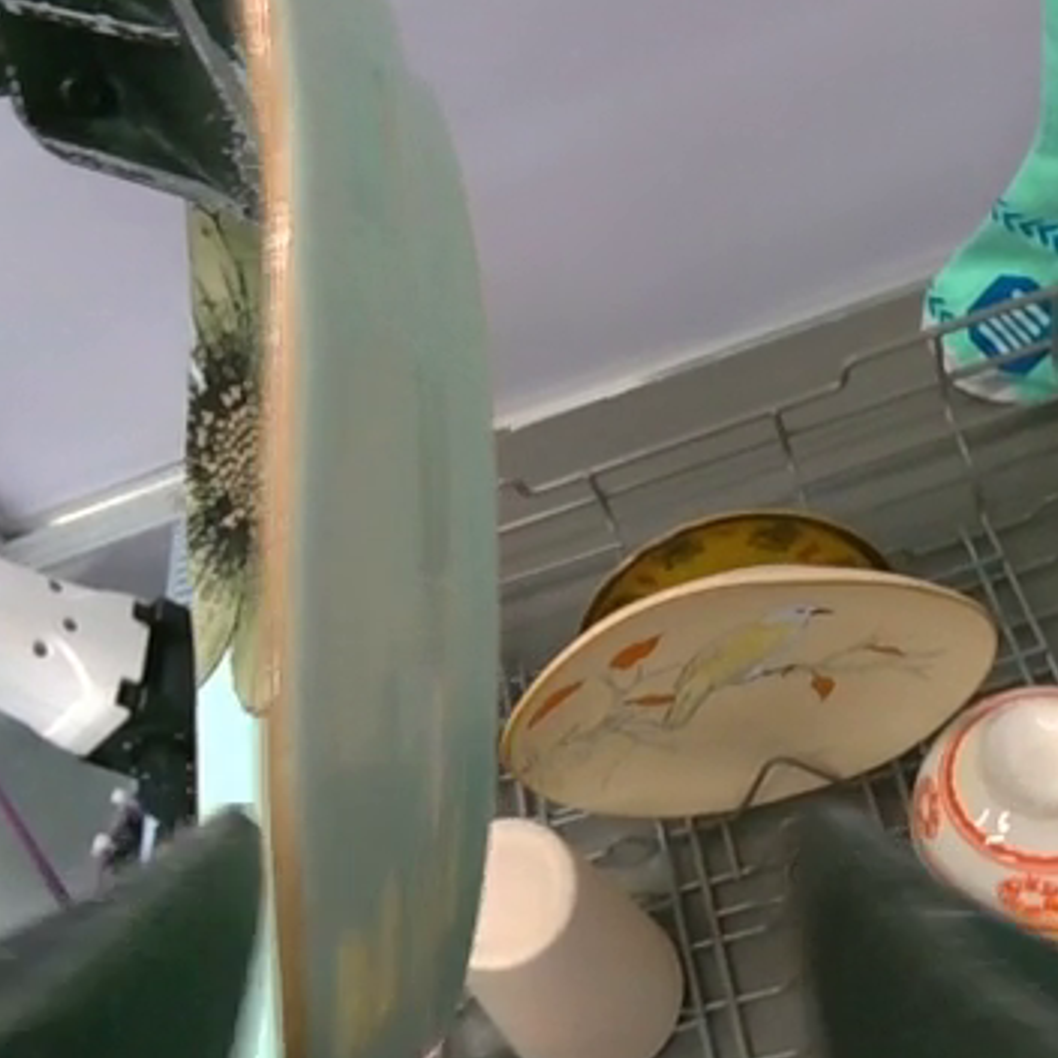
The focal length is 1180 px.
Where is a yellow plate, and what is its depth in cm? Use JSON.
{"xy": [770, 536], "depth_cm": 50.0}
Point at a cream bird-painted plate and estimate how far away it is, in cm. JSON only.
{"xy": [822, 671], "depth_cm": 49.5}
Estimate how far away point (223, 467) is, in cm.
24.2
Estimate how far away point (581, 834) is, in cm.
59.7
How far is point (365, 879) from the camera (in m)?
0.101
